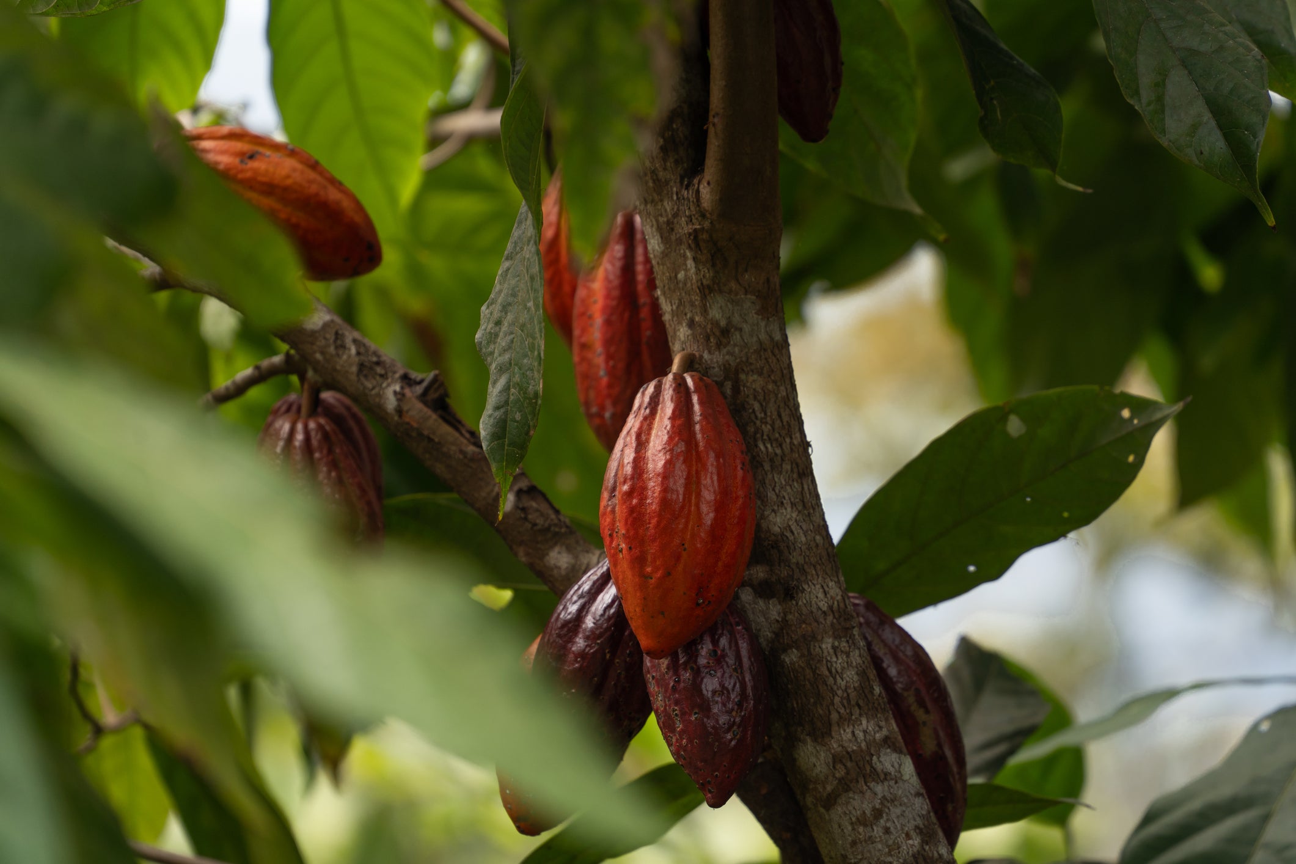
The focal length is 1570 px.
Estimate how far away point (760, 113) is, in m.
0.871
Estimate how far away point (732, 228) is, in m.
0.904
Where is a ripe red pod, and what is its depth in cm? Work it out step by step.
Position in the image: (677, 509)
Endpoints: (666, 654), (684, 357)
Apparent size = sqrt((684 - 666)**2 + (654 - 357)**2) = 298 px
Actual size ~ 16.3 cm
Distance from the camera = focal length * actual size / apparent size = 1570 * 16.3 / 298 = 85.9 cm
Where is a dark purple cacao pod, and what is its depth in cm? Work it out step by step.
Position in the image: (918, 713)
Endpoints: (866, 599), (962, 829)
Apparent size = sqrt((962 - 866)**2 + (829 - 599)**2) = 249 px
Actual size ~ 15.2 cm
Distance from the camera = focal length * actual size / apparent size = 1570 * 15.2 / 249 = 95.8 cm
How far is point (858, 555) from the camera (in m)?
1.166
